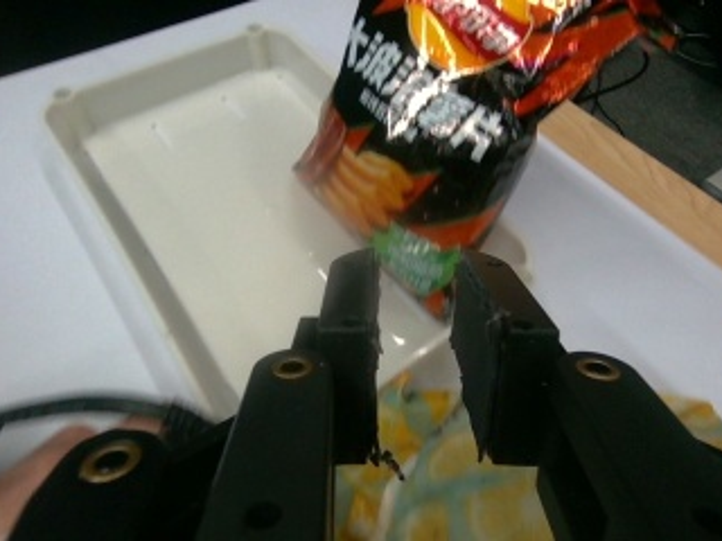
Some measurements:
red-and-black chip bag position in the image: (432, 125)
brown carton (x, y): no brown carton visible
estimated depth of the surface at (691, 228): 387 millimeters
the surface at (671, 222) / the surface at (152, 104) distance: 434 millimeters
